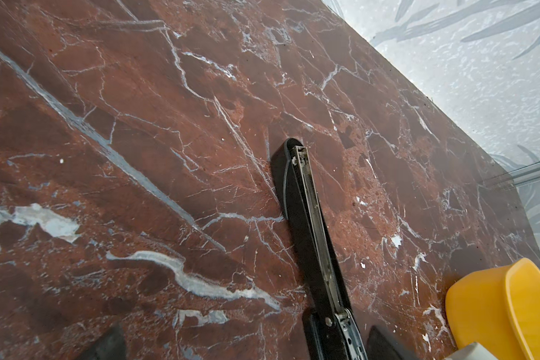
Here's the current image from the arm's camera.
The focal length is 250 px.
What's the along-axis gap between the gripper tips and the yellow tub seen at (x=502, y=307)? Answer: Around 111 mm forward.
Relative to my gripper, is the yellow tub on the left or the right? Answer: Going by the photo, right.
